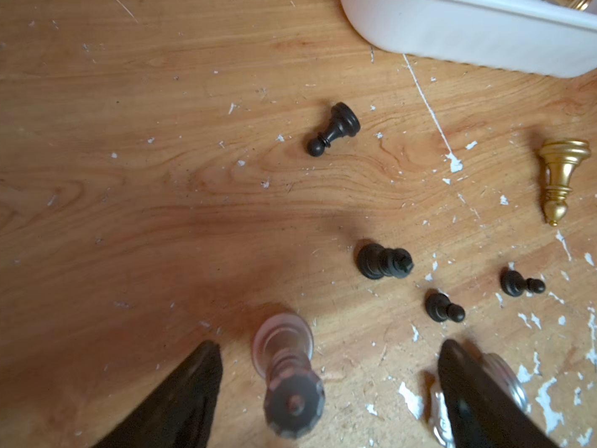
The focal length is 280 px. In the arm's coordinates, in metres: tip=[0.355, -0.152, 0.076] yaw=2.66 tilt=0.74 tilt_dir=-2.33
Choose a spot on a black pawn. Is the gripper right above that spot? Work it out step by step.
Black pawn: at (344, 124)
Where the gripper would land: (302, 322)
Error right in the picture ≈ 0.021 m
Error up in the picture ≈ 0.102 m
Picture right, in the arm's axes = (cos(yaw), sin(yaw)) = (cos(2.66), sin(2.66)) = (-0.886, 0.463)
Picture up, in the arm's axes = (-sin(yaw), cos(yaw)) = (-0.463, -0.886)
Move = error right × picture right + error up × picture up = 0.021 × (-0.886, 0.463) + 0.102 × (-0.463, -0.886) = (-0.066, -0.081) m
Goal = tip + move = (0.355, -0.152) + (-0.066, -0.081) = (0.289, -0.233) m
Distance to move = √((-0.066)² + (-0.081)²) = 0.104 m
Lined up (within 0.02 m)? 0.104 ≥ 0.02, so no
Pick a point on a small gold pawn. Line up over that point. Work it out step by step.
Small gold pawn: at (562, 154)
Where the gripper would land: (302, 322)
Error right in the picture ≈ 0.176 m
Error up in the picture ≈ 0.095 m
Picture right, in the arm's axes = (cos(yaw), sin(yaw)) = (cos(2.66), sin(2.66)) = (-0.886, 0.463)
Picture up, in the arm's axes = (-sin(yaw), cos(yaw)) = (-0.463, -0.886)
Move = error right × picture right + error up × picture up = 0.176 × (-0.886, 0.463) + 0.095 × (-0.463, -0.886) = (-0.200, -0.003) m
Goal = tip + move = (0.355, -0.152) + (-0.200, -0.003) = (0.155, -0.155) m
Distance to move = √((-0.200)² + (-0.003)²) = 0.200 m
Lined up already (within 0.02 m)? 0.200 ≥ 0.02, so no
